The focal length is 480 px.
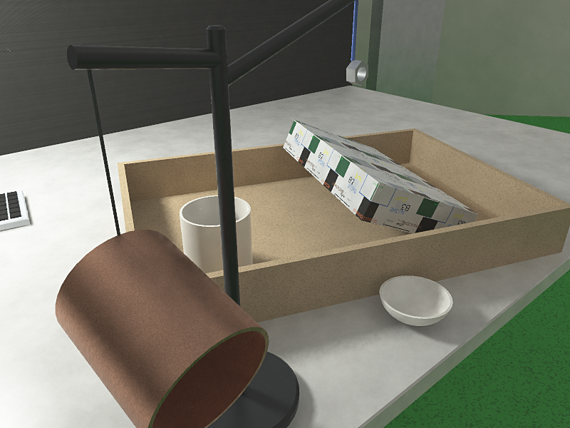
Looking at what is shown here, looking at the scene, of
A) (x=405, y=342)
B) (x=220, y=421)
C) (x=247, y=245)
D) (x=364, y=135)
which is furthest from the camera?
(x=364, y=135)

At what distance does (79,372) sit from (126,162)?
0.421 meters

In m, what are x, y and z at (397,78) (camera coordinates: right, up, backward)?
(0.653, 0.785, -2.780)

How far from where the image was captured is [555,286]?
5.817ft

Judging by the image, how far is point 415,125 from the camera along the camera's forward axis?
128.4cm

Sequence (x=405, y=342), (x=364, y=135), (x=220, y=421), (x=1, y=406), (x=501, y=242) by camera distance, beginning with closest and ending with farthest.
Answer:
(x=220, y=421) < (x=1, y=406) < (x=405, y=342) < (x=501, y=242) < (x=364, y=135)

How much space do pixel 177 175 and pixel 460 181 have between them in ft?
1.702

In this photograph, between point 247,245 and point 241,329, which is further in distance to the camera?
point 247,245

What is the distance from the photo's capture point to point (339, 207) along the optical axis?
833 millimetres

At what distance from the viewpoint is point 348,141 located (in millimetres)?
890

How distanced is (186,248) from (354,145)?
1.347ft

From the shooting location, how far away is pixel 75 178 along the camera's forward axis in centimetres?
95.9

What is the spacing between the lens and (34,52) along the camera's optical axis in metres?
1.052

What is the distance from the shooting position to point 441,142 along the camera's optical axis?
92.6 centimetres

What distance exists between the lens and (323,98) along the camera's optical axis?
156.7 centimetres

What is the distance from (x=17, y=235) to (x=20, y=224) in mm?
29

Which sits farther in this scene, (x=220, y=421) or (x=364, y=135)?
(x=364, y=135)

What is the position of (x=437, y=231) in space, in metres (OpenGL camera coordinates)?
(0.194, -0.022, -0.609)

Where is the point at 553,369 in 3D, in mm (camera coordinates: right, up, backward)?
(789, -457, -1402)

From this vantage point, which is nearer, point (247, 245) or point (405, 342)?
point (405, 342)

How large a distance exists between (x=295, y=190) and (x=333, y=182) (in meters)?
0.196

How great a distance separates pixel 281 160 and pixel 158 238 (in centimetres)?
61.6

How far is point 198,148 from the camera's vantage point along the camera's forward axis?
112.5 centimetres
